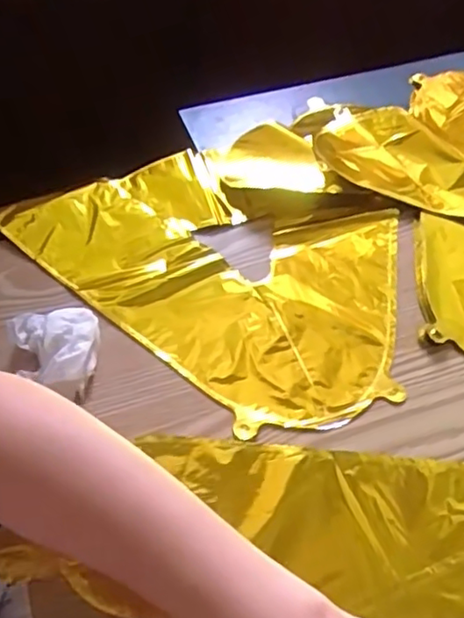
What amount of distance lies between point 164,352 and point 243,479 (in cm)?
10.7

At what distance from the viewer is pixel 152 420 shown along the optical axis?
0.421m

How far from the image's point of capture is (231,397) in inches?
17.09

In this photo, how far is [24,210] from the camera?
53.2 centimetres

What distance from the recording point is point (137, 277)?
49.2 centimetres

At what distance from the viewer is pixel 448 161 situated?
572 mm

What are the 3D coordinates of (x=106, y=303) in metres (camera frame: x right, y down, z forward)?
(-0.097, -0.005, 0.478)

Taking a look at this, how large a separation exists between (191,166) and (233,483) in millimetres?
297

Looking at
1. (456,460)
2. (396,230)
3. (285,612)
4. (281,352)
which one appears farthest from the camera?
(396,230)

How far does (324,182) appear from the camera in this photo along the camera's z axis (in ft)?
1.843

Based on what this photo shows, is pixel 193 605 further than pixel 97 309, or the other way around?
pixel 97 309

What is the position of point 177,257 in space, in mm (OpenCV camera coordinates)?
(-44, -42, 504)

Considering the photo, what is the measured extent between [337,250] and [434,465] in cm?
19.0

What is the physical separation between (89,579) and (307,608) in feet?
0.435

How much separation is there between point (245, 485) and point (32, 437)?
0.145m

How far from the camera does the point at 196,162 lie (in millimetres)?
573

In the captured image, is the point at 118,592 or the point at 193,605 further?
the point at 118,592

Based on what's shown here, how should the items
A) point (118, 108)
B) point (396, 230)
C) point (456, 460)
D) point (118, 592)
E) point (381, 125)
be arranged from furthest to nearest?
point (118, 108) > point (381, 125) > point (396, 230) > point (456, 460) > point (118, 592)

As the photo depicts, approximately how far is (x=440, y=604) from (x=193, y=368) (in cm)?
20.9

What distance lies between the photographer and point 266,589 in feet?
0.968

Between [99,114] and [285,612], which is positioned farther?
[99,114]

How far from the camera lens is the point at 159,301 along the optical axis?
0.476 m

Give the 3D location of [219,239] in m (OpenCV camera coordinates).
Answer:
(-0.010, -0.059, 0.520)
